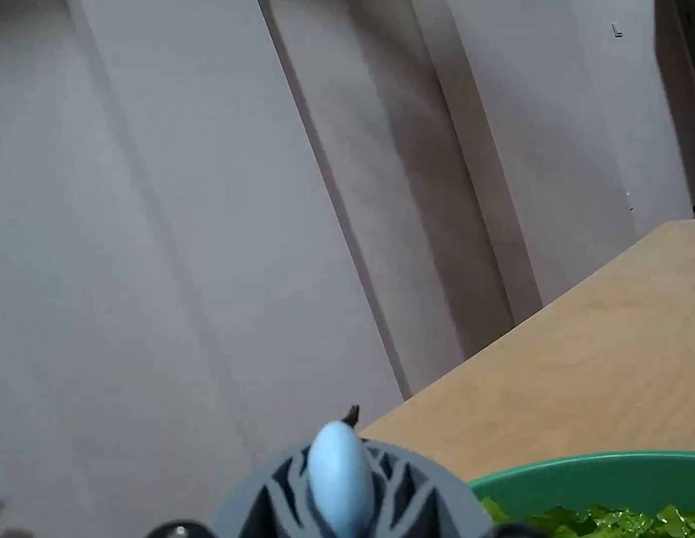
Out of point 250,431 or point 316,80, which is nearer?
point 250,431

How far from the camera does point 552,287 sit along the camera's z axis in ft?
6.832

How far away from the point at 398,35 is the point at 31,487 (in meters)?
2.038

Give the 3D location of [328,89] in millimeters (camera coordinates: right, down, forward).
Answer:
(-72, -660, 1795)

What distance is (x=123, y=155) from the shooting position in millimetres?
1406

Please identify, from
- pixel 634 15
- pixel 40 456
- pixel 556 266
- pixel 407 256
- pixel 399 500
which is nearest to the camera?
pixel 399 500

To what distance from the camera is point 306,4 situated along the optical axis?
177.2 cm

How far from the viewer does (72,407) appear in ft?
4.264

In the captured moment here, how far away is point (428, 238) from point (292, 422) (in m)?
0.945

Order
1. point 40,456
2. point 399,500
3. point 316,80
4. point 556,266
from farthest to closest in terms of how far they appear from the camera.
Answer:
point 556,266 > point 316,80 > point 40,456 > point 399,500

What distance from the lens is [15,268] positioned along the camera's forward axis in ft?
4.112

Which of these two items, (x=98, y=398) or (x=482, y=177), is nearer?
(x=98, y=398)

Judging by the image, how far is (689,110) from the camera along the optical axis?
11.233 ft

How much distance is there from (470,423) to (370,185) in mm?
1522

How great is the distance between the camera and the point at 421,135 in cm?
200.6

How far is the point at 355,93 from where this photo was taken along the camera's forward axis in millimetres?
1857

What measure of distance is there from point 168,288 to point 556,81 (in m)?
1.901

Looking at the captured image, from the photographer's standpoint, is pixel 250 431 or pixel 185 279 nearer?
pixel 185 279

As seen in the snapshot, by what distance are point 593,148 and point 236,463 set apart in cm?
212.2

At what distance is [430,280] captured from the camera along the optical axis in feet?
6.504

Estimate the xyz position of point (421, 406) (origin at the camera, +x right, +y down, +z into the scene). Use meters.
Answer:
(0.072, 0.134, 0.469)

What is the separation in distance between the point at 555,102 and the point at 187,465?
2108 millimetres

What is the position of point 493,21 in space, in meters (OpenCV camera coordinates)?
(0.607, -1.042, 1.994)
